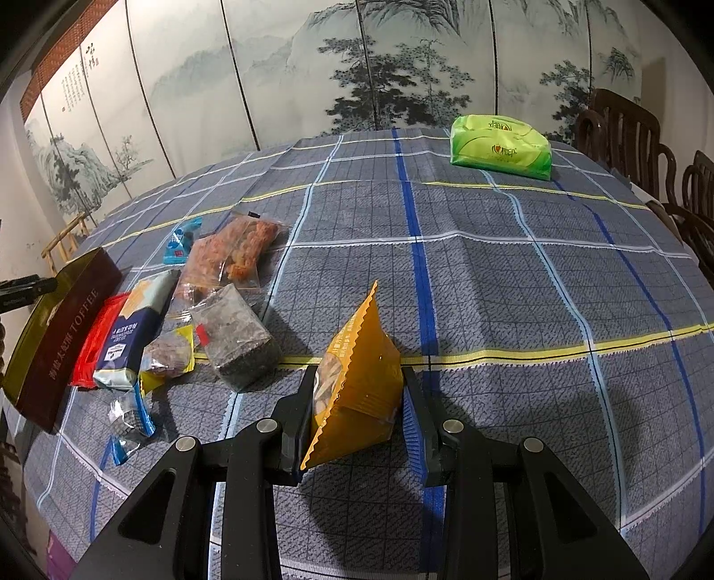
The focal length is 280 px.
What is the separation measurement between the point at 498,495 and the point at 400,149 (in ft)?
1.392

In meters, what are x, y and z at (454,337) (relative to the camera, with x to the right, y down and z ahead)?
(0.053, 0.019, 0.144)

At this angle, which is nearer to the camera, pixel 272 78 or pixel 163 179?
pixel 272 78

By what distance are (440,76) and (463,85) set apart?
95mm

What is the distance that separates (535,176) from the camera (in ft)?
0.872

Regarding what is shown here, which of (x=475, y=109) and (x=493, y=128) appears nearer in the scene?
(x=493, y=128)

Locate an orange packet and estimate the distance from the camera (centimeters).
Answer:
[357, 379], 8.6 centimeters

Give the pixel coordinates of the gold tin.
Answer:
(40, 312)

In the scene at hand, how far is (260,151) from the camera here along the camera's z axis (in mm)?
508

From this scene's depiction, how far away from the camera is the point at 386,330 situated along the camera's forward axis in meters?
0.154

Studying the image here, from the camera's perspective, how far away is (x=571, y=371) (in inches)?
4.51

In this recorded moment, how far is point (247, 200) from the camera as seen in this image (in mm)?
311

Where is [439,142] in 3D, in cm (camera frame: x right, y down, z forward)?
(13.3, -26.3, 38.2)

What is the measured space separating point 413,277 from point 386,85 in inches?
37.22

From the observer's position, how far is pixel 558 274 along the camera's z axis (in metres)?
0.163

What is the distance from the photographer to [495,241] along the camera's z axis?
194 millimetres

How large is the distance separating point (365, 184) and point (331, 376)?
10.09 inches

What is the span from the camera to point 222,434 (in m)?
0.121

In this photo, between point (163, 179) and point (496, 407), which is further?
point (163, 179)
